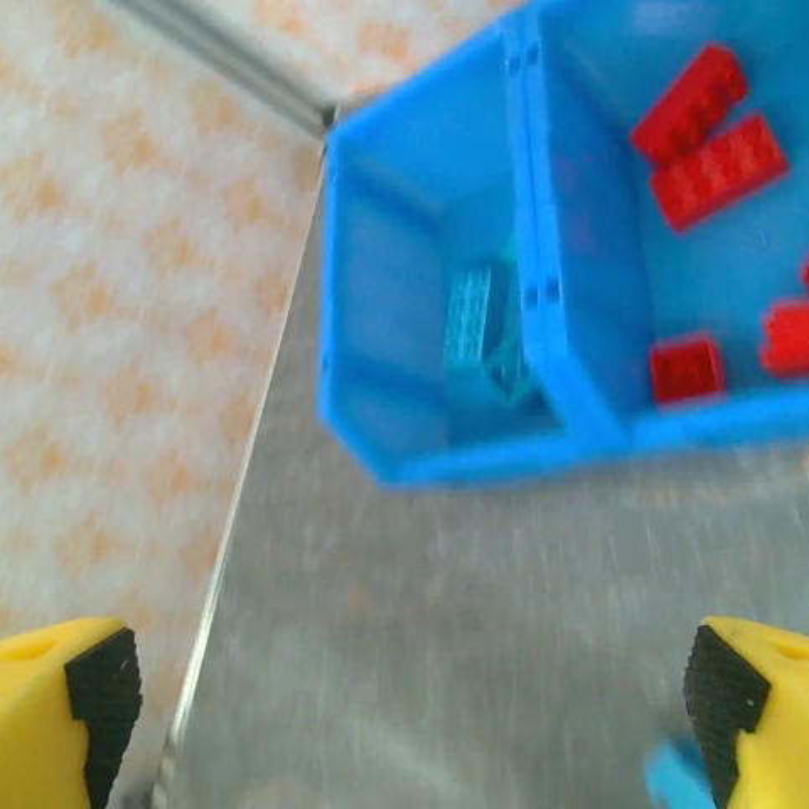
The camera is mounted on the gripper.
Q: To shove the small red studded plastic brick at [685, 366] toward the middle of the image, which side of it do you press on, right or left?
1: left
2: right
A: 2
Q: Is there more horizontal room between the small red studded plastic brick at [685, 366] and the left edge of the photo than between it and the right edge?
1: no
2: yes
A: 2
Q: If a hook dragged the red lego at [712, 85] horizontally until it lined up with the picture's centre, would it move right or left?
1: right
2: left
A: 2
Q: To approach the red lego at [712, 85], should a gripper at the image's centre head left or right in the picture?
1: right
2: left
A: 1
